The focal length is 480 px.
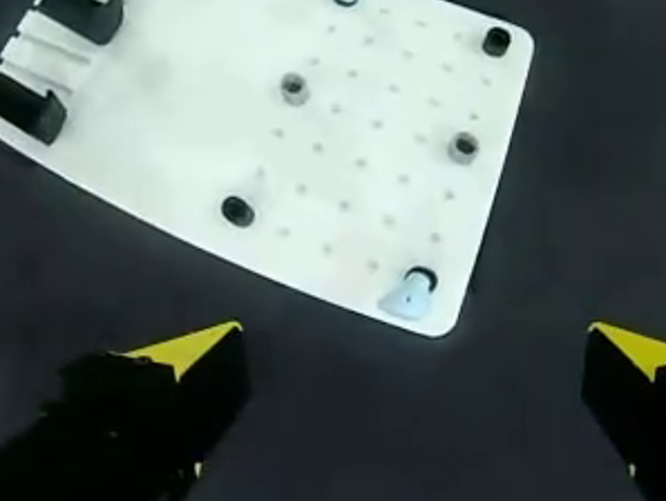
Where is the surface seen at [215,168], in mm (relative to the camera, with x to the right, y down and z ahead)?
(-54, -35, 207)

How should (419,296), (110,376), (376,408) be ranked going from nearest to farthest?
(110,376)
(419,296)
(376,408)

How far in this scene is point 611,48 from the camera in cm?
21.4

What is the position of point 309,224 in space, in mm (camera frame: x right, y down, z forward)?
(-10, -11, 202)

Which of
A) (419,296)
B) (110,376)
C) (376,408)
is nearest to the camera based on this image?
(110,376)

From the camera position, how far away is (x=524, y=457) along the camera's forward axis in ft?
0.611

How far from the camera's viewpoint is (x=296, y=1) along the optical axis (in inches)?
8.62

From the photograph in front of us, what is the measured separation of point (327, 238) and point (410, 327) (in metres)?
0.051

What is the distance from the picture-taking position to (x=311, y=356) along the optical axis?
0.198m

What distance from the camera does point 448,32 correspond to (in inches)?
8.36

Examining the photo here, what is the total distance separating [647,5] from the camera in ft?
0.714

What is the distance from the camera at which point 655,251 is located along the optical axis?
7.70 inches

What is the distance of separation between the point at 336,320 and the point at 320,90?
4.09 inches

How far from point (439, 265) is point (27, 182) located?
0.216 m

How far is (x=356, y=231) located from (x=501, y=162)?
0.073 metres

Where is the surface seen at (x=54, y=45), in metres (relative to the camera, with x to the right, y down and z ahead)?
(-0.170, -0.107, 0.224)

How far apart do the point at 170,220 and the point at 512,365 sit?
16.3cm

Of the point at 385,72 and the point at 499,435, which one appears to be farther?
the point at 385,72

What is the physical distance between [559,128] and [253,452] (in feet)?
0.689

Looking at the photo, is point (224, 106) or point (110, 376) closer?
point (110, 376)

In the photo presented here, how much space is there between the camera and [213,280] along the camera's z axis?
205mm

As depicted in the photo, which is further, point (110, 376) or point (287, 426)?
point (287, 426)

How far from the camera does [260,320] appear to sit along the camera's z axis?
0.202 meters
